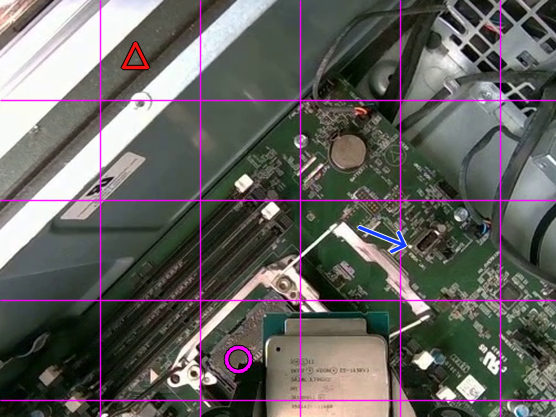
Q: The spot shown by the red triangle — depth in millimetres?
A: 104
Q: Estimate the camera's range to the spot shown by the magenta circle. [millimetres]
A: 247
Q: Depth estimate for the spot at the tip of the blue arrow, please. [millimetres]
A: 247
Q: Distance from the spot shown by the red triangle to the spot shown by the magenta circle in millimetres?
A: 188
